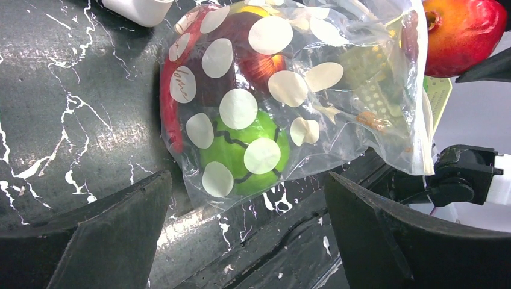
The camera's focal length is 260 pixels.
Question: When the green fruit at (231, 141) is pulled away from the red fruit at (467, 22), which side of the green fruit at (231, 141) goes last, left or right?
[A] left
[B] right
Answer: [B] right

Question: If the frame were rotated by one half-turn, where would the red fruit at (467, 22) sit relative to the green fruit at (231, 141), right or left?
[A] right
[B] left
Answer: [B] left

